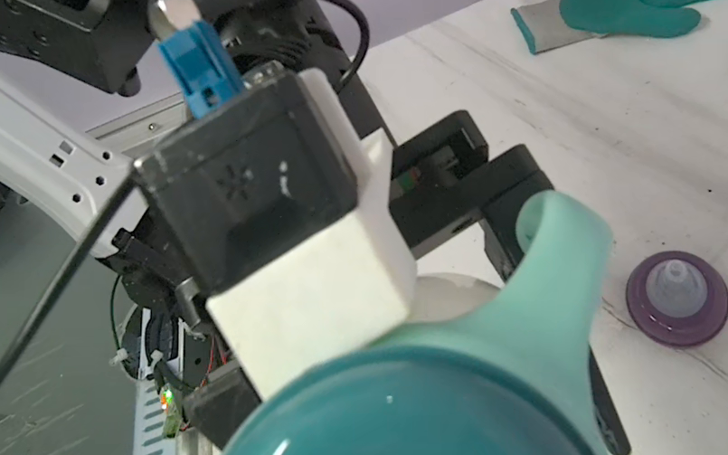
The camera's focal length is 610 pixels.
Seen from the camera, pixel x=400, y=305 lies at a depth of 4 inches.
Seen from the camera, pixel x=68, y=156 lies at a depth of 17 inches.
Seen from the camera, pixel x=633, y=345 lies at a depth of 17 inches.
